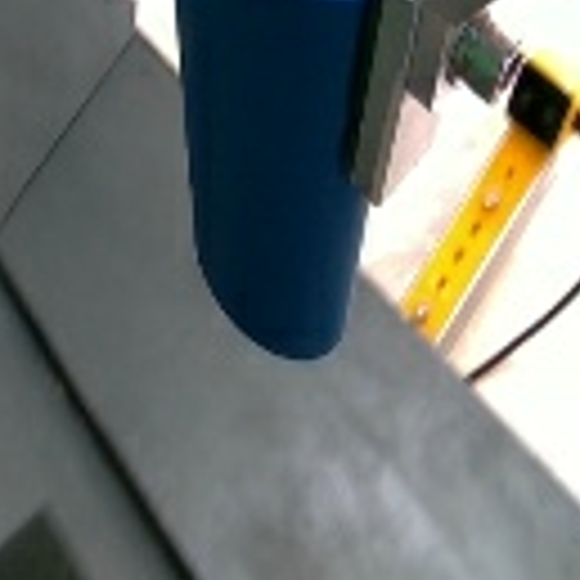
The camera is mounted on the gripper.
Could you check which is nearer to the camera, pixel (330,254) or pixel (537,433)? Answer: pixel (330,254)
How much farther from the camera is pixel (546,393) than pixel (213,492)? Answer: about 14.6 cm
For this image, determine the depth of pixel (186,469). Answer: about 39.2 cm
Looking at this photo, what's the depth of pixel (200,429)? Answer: about 40.6 cm
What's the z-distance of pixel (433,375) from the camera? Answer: about 45.8 cm
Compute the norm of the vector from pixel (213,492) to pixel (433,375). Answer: about 15.5 cm
